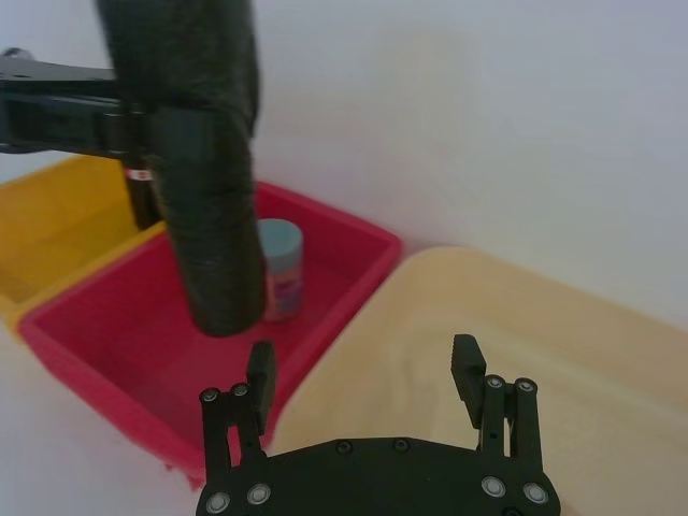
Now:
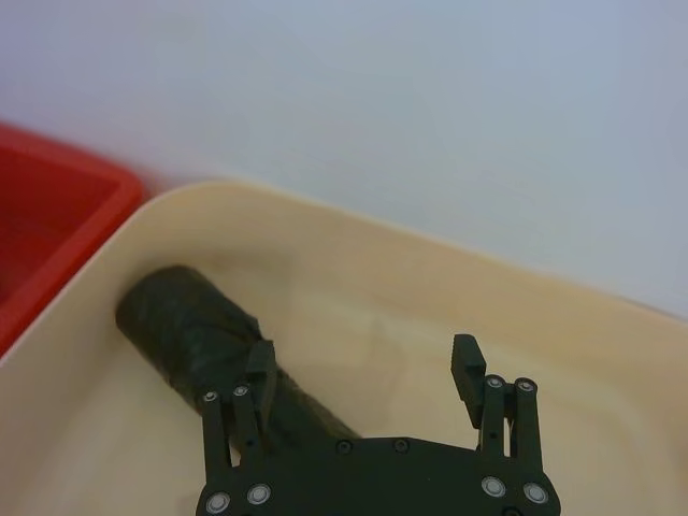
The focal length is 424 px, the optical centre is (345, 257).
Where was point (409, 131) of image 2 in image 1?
[601, 224]
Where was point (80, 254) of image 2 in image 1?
[371, 282]
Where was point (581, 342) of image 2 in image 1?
out of view
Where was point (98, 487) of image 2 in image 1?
[360, 435]
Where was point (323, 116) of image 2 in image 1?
[537, 211]
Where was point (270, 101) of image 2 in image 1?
[501, 200]
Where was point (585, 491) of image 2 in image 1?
out of view
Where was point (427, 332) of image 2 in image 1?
[601, 385]
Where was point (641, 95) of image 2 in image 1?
out of view
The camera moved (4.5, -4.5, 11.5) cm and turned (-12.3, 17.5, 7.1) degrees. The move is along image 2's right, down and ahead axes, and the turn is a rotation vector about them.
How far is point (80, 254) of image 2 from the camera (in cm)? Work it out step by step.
Same point in image 1: (371, 282)
Lens distortion: small
Without the rotation = (371, 282) rotated by (12.3, -17.5, -7.1) degrees = (236, 194)
Parallax in x = 236 - 80 = 156 px
Pixels from centre = 236 - 345 = -109 px
Depth = (focal length * move right - pixels from centre * move ahead) / parallax = (424 * 4.5 - (-109) * 11.5) / 156 = (1908 - (-1253.5)) / 156 = 3161.5 / 156 = 20.3 cm
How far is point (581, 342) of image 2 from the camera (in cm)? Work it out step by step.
Same point in image 1: out of view, so can't triangulate
Estimated depth: about 25.6 cm
